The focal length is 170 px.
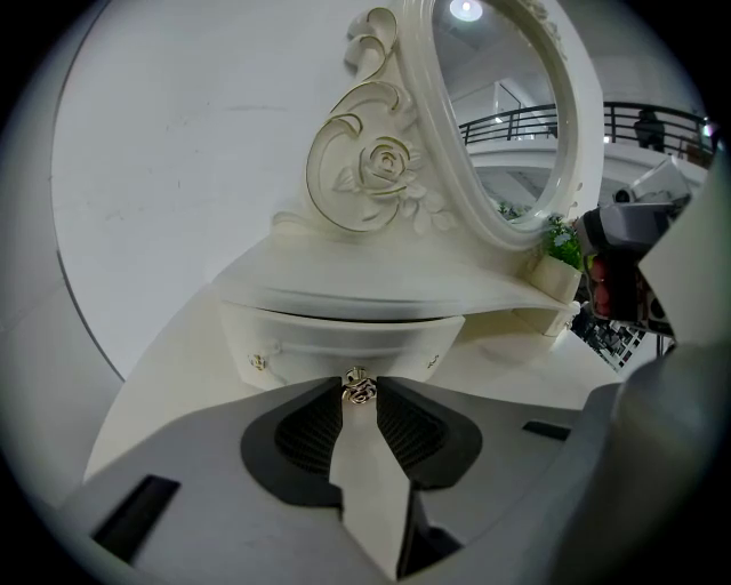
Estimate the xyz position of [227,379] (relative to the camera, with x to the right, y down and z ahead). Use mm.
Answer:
(-135, 87, 136)

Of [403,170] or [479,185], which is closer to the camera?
[403,170]

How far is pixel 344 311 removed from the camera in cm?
9.6

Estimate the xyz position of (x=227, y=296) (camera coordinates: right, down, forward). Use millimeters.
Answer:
(-88, 2, 96)

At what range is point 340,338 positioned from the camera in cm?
10.6

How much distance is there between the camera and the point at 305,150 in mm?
151

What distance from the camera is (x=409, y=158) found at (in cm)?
16.8

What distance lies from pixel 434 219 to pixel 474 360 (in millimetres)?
206

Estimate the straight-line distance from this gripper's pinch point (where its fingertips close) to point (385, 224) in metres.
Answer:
0.17

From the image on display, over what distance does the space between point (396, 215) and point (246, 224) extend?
0.20 meters

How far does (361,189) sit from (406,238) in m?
0.09

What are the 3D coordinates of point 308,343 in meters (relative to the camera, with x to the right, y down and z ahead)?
(-0.034, 0.032, 0.105)

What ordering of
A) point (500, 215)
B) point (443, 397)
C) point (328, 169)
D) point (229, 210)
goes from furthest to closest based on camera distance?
1. point (500, 215)
2. point (229, 210)
3. point (328, 169)
4. point (443, 397)

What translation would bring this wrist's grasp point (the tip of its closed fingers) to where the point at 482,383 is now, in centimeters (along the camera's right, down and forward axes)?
(14.2, 6.0, 6.7)

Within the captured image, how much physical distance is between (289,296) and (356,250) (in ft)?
0.40

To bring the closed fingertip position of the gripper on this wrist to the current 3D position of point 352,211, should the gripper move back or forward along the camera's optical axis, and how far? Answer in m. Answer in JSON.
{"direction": "forward", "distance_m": 0.080}

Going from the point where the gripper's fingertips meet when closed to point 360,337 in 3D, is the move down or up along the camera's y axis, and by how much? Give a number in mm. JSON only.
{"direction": "up", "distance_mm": 26}

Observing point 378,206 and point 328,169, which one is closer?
point 328,169

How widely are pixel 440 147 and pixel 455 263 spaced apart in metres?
0.17

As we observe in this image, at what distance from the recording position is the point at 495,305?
14.9 cm

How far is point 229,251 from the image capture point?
213mm

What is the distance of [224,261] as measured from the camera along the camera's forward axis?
8.55 inches

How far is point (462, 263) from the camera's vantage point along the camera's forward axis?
0.27 m

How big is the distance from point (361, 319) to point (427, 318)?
0.160ft

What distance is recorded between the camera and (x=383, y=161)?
15.7cm

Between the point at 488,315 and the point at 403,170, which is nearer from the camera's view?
the point at 403,170

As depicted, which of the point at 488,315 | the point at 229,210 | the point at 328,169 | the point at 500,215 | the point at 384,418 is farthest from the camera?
the point at 488,315
